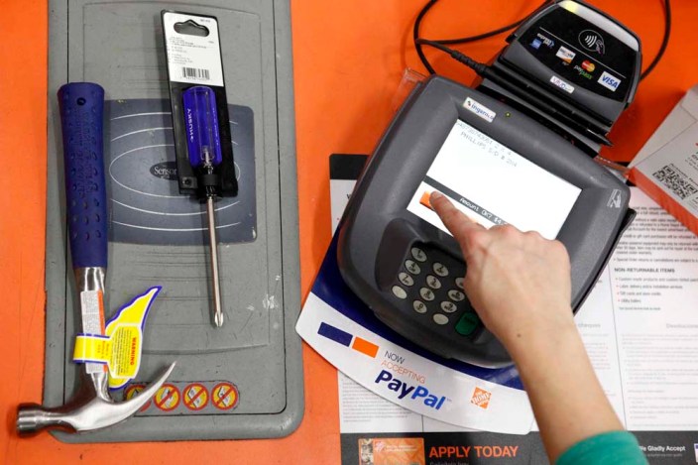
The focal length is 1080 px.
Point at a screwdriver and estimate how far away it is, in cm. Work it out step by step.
Pixel: (206, 167)
Edge pixels: (198, 85), (220, 325)
Size in pixels = sqrt((220 - 198)^2 + (325 - 85)^2) = 241 px
Real size ≈ 22.5 cm
Depth = focal length * real size / size in pixels = 1080 * 22.5 / 241 = 100.8 cm
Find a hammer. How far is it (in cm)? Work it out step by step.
Pixel: (85, 267)
Edge pixels: (85, 82), (85, 430)
Size in pixels = 430 - 82 = 348 px
Real size ≈ 31.0 cm
Depth = focal length * real size / size in pixels = 1080 * 31.0 / 348 = 96.2 cm
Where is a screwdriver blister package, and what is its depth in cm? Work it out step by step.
Pixel: (197, 103)
Edge pixels: (187, 14), (209, 190)
Size in pixels = sqrt((209 - 187)^2 + (190 - 14)^2) = 177 px
Real size ≈ 16.9 cm
Depth = focal length * real size / size in pixels = 1080 * 16.9 / 177 = 103.1 cm
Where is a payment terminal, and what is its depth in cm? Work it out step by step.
Pixel: (485, 191)
Edge pixels: (346, 281), (580, 150)
Size in pixels = sqrt((580 - 346)^2 + (281 - 150)^2) = 268 px
Real size ≈ 24.3 cm
Depth = focal length * real size / size in pixels = 1080 * 24.3 / 268 = 97.9 cm
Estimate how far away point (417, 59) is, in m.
1.12
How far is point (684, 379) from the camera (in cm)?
106.1
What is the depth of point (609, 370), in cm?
105.6
